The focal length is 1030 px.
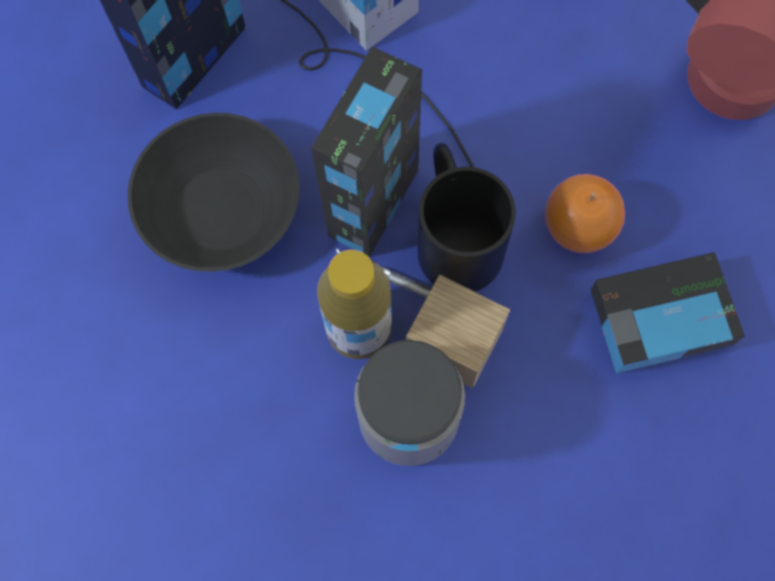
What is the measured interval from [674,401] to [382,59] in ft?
1.116

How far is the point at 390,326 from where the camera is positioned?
0.786 m

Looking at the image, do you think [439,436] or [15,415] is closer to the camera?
[439,436]

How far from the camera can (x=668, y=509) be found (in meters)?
0.763

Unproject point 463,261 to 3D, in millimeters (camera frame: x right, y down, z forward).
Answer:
(55, -20, 742)

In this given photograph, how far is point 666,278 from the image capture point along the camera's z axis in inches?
31.02

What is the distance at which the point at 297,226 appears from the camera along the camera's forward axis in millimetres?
834

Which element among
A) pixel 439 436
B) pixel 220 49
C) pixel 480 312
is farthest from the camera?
pixel 220 49

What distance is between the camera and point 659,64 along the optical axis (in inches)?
34.42

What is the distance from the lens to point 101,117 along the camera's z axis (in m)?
0.866

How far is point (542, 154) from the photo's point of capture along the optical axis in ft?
2.791

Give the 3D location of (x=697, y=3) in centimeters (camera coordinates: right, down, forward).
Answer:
(18.1, -16.8, 60.4)

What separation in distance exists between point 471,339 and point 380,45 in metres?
0.287

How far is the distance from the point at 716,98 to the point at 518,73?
16.2 cm

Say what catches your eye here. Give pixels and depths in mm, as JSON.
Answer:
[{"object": "mug", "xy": [463, 223], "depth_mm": 829}]

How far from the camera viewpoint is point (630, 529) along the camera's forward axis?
2.492ft

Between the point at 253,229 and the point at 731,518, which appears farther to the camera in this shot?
the point at 253,229

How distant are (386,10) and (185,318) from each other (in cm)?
29.9
